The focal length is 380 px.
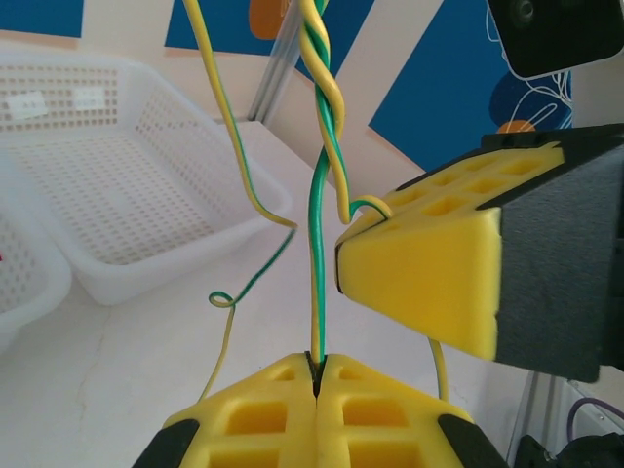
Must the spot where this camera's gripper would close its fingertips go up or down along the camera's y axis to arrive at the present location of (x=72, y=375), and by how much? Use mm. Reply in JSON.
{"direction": "down", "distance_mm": 88}

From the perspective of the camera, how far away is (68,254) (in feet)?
0.95

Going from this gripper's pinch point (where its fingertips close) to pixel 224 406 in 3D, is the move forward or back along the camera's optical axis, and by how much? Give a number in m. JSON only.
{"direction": "back", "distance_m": 0.026}

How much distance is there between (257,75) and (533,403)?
0.77m

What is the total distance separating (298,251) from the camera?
1.910ft

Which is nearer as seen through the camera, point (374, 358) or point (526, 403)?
point (374, 358)

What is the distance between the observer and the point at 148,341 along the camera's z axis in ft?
1.25

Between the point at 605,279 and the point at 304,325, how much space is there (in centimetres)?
41.9

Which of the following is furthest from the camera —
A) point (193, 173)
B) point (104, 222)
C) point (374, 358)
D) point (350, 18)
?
point (350, 18)

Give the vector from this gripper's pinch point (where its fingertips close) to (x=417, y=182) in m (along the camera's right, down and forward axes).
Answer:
(0.032, -0.051, 0.030)

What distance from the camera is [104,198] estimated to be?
47.7 cm

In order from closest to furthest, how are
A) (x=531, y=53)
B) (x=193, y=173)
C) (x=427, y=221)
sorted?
(x=427, y=221), (x=531, y=53), (x=193, y=173)

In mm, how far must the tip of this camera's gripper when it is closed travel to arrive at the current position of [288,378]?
15

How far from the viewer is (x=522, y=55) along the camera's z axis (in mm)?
123

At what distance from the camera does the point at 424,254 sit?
0.09 m

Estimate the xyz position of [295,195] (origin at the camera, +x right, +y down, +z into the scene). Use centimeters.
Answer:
(-3.0, -6.8, 68.8)

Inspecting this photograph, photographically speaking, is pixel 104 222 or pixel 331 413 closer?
pixel 331 413

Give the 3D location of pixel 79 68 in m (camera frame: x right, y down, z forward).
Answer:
(-0.307, -0.217, 0.500)

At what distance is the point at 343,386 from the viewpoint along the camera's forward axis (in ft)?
0.24

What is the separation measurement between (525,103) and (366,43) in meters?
0.30

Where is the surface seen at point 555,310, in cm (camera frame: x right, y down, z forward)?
(5.5, 1.8, 8.7)

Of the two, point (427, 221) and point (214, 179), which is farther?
point (214, 179)

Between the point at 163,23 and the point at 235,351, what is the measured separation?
48.1cm

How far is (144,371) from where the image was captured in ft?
1.17

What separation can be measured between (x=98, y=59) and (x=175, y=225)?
0.25 meters

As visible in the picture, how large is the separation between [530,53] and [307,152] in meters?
0.73

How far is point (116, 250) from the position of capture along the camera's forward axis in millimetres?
430
